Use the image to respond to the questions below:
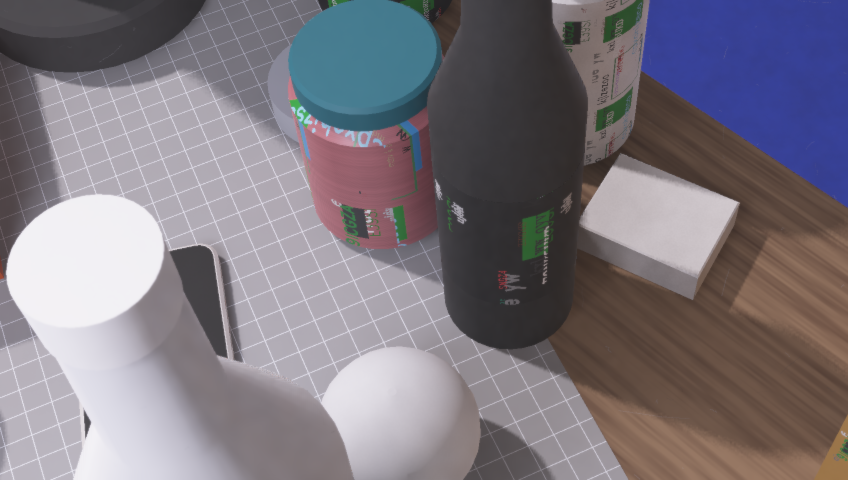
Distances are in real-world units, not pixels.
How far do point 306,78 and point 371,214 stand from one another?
0.076m

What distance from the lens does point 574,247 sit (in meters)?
0.521

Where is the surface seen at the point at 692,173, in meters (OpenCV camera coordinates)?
(0.132, -0.033, 0.607)

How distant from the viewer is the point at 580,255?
0.585 meters

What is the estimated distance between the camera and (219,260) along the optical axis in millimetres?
591

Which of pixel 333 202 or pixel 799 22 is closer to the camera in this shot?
pixel 333 202

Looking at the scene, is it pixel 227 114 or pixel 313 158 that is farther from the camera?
pixel 227 114

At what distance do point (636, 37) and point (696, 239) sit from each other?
3.76 inches

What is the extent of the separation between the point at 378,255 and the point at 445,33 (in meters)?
0.146

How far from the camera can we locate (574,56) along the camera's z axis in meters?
0.539

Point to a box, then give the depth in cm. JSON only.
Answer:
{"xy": [656, 225], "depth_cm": 56.7}

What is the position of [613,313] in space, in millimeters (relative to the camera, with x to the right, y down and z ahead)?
(87, 34, 567)

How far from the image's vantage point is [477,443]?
494mm

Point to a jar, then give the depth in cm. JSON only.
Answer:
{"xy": [367, 120], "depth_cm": 51.0}

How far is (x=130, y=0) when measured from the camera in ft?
2.121

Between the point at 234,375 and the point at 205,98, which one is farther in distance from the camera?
the point at 205,98

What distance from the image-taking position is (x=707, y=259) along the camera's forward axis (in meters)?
0.556

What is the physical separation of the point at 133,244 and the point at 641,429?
34.3cm

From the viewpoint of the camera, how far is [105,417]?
0.855 ft
